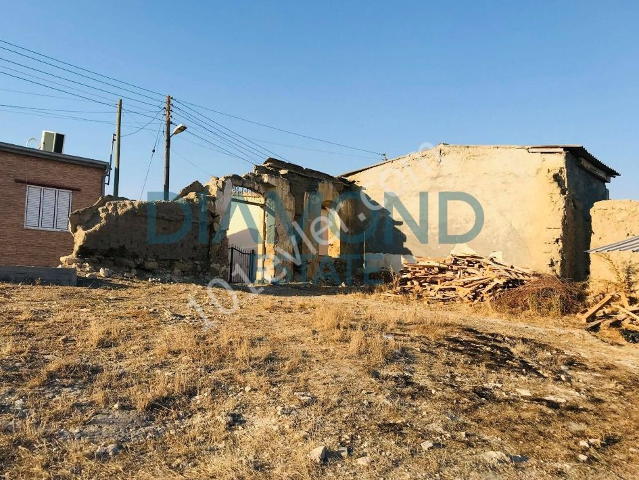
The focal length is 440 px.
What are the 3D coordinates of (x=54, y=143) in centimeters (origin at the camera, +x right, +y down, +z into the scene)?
(-950, -346, 1571)

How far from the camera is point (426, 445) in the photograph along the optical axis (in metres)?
3.38

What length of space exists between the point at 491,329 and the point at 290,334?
3779 mm

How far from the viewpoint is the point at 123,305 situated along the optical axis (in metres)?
7.56

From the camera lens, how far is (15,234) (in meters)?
13.4

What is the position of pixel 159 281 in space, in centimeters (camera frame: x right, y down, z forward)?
(-379, 99, 1041)

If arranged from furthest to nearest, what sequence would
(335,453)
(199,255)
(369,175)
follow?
1. (369,175)
2. (199,255)
3. (335,453)

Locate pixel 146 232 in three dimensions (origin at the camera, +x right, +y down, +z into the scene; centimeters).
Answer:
(-423, -18, 1074)

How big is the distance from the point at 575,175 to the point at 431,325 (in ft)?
29.2

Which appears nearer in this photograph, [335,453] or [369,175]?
[335,453]

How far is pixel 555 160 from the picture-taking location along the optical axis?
1283 cm

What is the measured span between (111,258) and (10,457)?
26.8ft

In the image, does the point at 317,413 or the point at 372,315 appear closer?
the point at 317,413

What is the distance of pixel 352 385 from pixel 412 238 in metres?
11.7

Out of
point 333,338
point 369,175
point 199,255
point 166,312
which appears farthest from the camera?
point 369,175

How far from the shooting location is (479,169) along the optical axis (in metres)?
14.3

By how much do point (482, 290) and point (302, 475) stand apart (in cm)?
927

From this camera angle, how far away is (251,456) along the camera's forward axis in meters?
3.10

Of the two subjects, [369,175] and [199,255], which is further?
[369,175]

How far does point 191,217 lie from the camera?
38.1ft

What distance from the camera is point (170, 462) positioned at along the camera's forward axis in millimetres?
2980

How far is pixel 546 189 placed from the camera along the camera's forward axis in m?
12.8

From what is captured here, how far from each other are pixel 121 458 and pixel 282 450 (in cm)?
110
